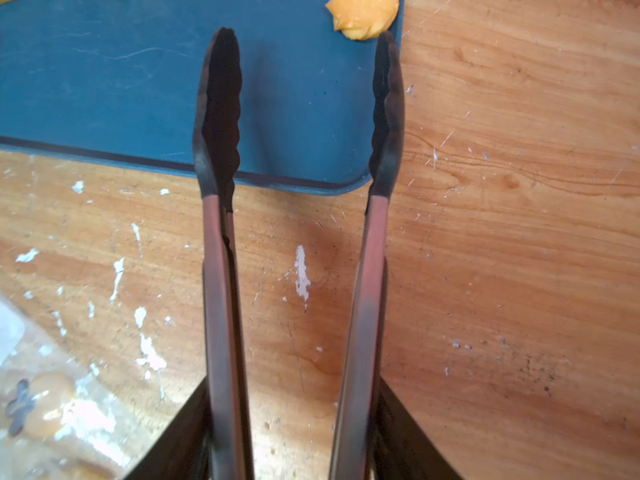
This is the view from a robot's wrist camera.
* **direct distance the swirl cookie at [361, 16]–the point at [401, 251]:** 12.8 centimeters
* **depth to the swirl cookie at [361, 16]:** 15.6 centimeters
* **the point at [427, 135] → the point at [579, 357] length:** 14.5 centimeters
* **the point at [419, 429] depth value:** 7.4 centimeters
